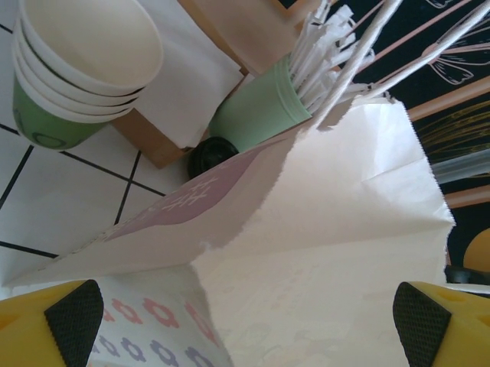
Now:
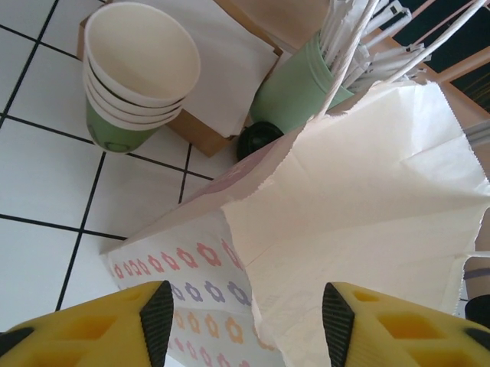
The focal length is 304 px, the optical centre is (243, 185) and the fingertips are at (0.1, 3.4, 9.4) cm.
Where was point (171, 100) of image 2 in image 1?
[123, 88]
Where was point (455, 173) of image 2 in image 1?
[416, 197]
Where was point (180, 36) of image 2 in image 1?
[142, 20]
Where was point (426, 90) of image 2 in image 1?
[391, 110]
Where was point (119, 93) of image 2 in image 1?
[57, 69]
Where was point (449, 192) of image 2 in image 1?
[409, 215]
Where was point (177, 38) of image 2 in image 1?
[138, 23]
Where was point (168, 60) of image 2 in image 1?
[126, 46]
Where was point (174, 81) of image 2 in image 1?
[130, 70]
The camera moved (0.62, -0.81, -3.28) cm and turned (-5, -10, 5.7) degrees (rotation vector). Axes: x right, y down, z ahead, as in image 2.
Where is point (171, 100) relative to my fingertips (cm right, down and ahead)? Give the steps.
Match in image 1: (123, 88)
Lens distortion: small
With the camera's turn undone = (123, 88) rotated by (5, 10, -5.7) degrees = (168, 74)
Disparity in y = 74 − 100 = -26 px
Pixels from centre = 74 − 185 = -111 px
Depth = (focal length × move down − pixels from centre × move ahead) ÷ disparity = (304 × (-0.81) − (-111) × (-3.28)) ÷ (-26) = (-246.24 − 364.08) ÷ (-26) = -610.32 ÷ (-26) = 23.5 cm
Right of the camera = (x − centre x) × depth ÷ focal length = (171 − 243) × 23.5 ÷ 304 = -5.6 cm
Down from the camera = (y − centre y) × depth ÷ focal length = (100 − 185) × 23.5 ÷ 304 = -6.6 cm
Offset = (right, down, depth) − fingertips = (-5.6, -6.6, 23.5) − (0.1, 3.4, 9.4) = (-5.7, -10.0, 14.1) cm
Between the fingers? no
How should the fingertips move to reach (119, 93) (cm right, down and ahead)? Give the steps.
Match in image 1: (57, 69)
Lens distortion: small
With the camera's turn undone = (57, 69) rotated by (5, 10, -5.7) degrees = (108, 65)
Disparity in y = 65 − 93 = -28 px
Pixels from centre = 65 − 185 = -120 px
Depth = (focal length × move down − pixels from centre × move ahead) ÷ disparity = (304 × (-0.81) − (-120) × (-3.28)) ÷ (-28) = (-246.24 − 393.6) ÷ (-28) = -639.84 ÷ (-28) = 22.9 cm
Right of the camera ≈ -9.5 cm
Down from the camera ≈ -7.0 cm
Offset = (right, down, depth) − fingertips = (-9.5, -7.0, 22.9) − (0.1, 3.4, 9.4) = (-9.6, -10.4, 13.5) cm
Between the fingers? no
